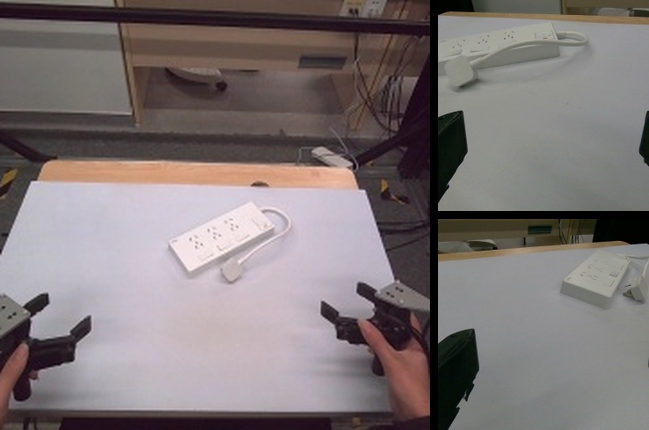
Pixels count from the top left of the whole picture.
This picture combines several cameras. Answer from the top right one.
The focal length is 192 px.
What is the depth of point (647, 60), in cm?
25.1
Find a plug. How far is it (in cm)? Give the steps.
Position in the image: (458, 73)
Endpoints: (454, 59), (466, 83)
Apparent size = sqrt((466 - 454)**2 + (83 - 59)**2) = 27 px
True size ~ 3.6 cm
Depth = focal length * true size / apparent size = 192 * 3.6 / 27 = 25.6 cm
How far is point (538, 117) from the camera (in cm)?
20.3
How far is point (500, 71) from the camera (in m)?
0.286
